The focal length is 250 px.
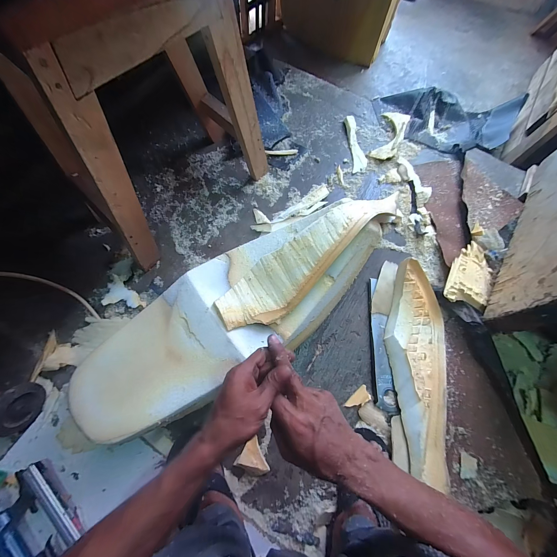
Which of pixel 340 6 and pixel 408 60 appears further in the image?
pixel 408 60

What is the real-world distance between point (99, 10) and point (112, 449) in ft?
2.287

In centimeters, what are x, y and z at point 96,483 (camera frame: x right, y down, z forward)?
(-35.2, 39.6, 47.7)

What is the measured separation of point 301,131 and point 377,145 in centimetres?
25.0

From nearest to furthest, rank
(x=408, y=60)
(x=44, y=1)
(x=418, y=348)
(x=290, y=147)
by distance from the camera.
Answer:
1. (x=44, y=1)
2. (x=418, y=348)
3. (x=290, y=147)
4. (x=408, y=60)

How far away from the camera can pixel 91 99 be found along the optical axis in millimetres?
323

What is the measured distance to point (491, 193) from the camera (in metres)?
0.727

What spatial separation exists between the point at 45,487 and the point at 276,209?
0.761 meters

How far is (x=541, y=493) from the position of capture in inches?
17.99

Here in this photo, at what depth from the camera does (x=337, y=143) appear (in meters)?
0.799

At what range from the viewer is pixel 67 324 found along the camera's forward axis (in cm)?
58.6

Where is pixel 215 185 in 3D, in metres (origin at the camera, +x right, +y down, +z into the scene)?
(-0.188, -0.275, 0.731)

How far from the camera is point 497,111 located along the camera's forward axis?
958mm

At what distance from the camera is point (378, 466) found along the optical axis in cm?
28.6

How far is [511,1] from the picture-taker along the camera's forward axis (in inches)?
50.18

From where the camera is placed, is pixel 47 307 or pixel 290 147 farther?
pixel 290 147

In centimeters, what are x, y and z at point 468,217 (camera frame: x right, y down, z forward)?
(54.0, -17.2, 70.0)

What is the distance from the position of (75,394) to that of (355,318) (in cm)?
58.7

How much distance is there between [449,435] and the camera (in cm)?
51.5

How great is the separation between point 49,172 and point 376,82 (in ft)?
4.173

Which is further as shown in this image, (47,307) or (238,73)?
(47,307)

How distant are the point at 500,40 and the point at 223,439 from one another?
2039mm

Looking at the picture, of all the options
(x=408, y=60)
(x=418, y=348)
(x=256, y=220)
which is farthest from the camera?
(x=408, y=60)
